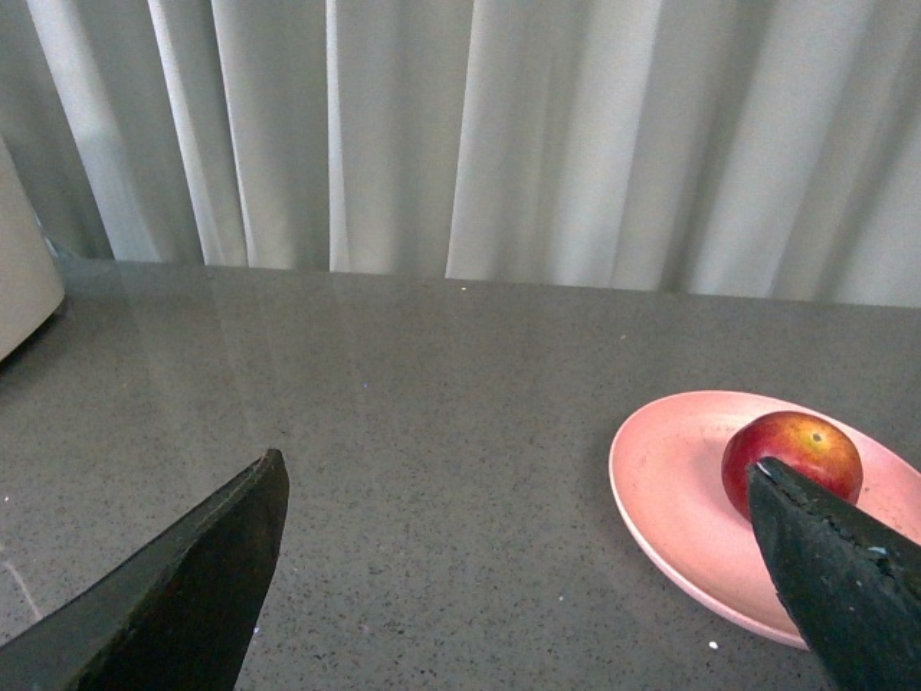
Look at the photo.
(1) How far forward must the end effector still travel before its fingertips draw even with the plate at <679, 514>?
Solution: 21.5 cm.
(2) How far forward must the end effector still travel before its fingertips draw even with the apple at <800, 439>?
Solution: 21.0 cm.
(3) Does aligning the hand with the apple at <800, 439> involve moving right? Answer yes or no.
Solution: Yes.
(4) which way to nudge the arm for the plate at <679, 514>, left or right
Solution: Right.
